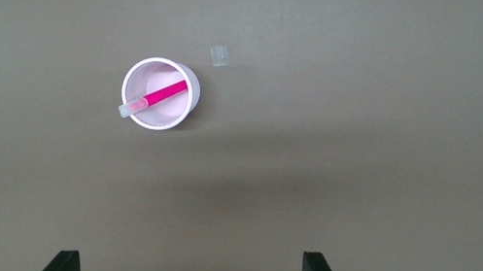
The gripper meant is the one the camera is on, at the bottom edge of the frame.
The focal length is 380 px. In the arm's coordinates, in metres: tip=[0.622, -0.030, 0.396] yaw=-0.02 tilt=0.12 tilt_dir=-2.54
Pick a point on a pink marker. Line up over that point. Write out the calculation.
Pink marker: at (150, 99)
Spot straight below the gripper: (236, 117)
Error right in the picture ≈ -0.106 m
Error up in the picture ≈ 0.037 m
Picture right, in the arm's axes = (cos(yaw), sin(yaw)) = (cos(-0.02), sin(-0.02)) = (1.000, -0.020)
Picture up, in the arm's axes = (-sin(yaw), cos(yaw)) = (0.020, 1.000)
Move = error right * picture right + error up * picture up = -0.106 * (1.000, -0.020) + 0.037 * (0.020, 1.000) = (-0.105, 0.039) m
New position = tip + move = (0.622, -0.030) + (-0.105, 0.039) = (0.517, 0.009) m
Length of the move = sqrt((-0.105)^2 + 0.039^2) = 0.112 m
Lined up already (within 0.02 m)? 0.112 >= 0.02, so no
